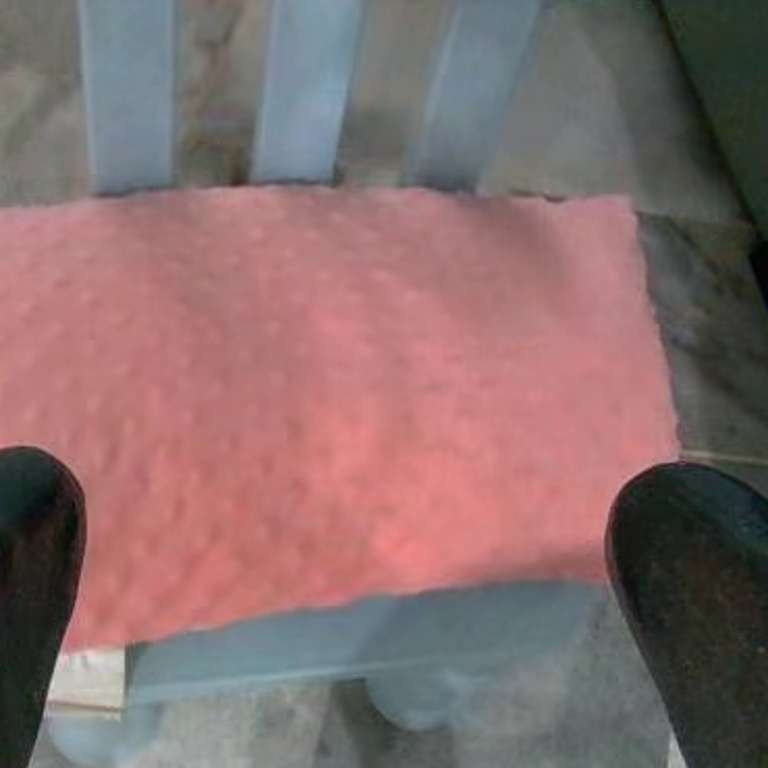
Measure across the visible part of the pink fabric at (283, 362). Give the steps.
Real span ≈ 21.7 cm
Opposite edges: (264, 188), (311, 607)
Apparent span = √((311 - 264)² + (607 - 188)²) = 422 px
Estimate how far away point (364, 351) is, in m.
0.398
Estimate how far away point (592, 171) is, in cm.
95.9
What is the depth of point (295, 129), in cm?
44.7
